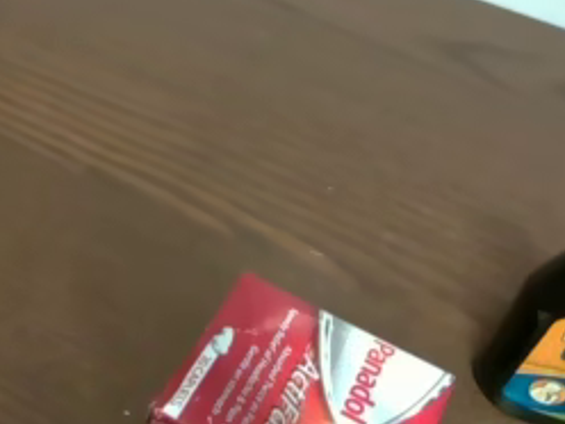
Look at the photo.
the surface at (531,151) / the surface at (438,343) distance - 176 millimeters
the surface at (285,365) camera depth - 259 millimeters
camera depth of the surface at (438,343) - 326 millimeters
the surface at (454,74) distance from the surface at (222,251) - 243 millimeters
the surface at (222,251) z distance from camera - 336 millimeters
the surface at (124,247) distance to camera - 324 millimeters
